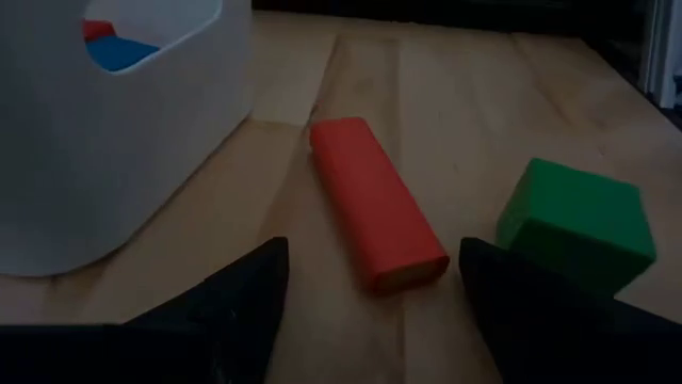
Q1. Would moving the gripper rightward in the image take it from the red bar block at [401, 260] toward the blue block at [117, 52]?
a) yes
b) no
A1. b

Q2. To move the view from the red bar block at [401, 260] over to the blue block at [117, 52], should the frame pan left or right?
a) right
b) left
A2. b

